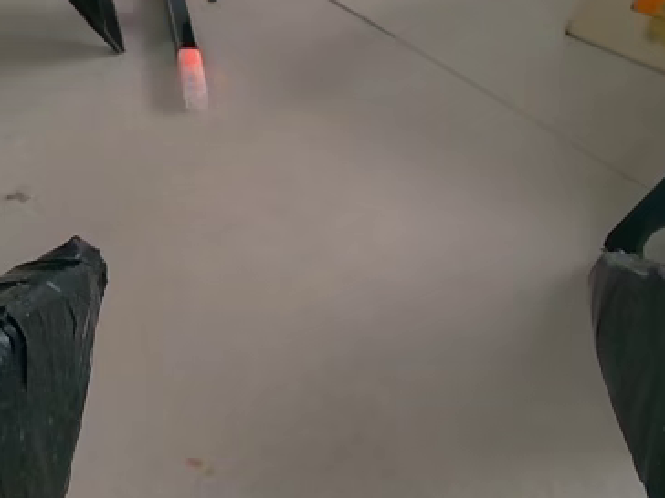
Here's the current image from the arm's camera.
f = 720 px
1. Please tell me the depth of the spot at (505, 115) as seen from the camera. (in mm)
333 millimetres.
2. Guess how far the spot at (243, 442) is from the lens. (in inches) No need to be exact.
8 inches.
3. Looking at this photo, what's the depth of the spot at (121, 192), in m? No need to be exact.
0.25 metres.
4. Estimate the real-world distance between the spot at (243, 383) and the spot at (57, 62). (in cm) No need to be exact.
17 centimetres.
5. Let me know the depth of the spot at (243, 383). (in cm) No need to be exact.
21 centimetres.
